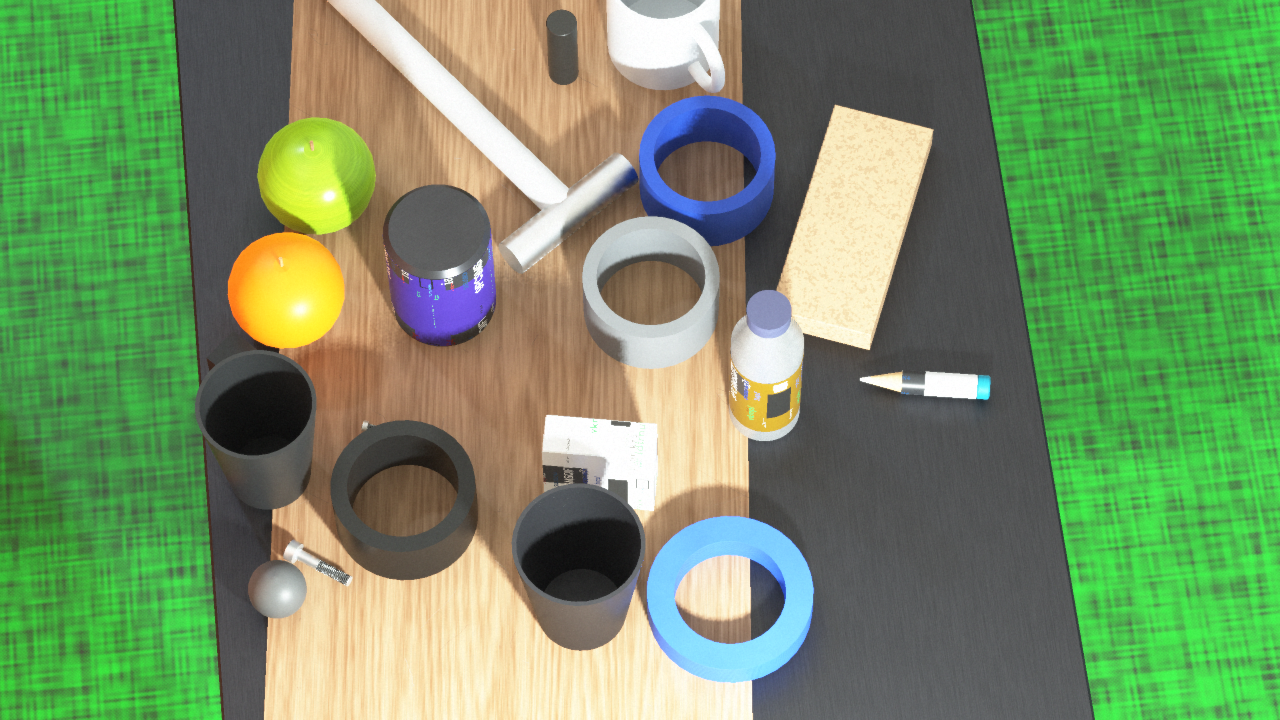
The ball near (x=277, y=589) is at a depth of 2.74 metres.
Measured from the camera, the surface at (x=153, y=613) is 3.45 metres away.
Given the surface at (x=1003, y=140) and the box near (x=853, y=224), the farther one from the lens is the surface at (x=1003, y=140).
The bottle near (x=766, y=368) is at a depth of 2.73 metres.
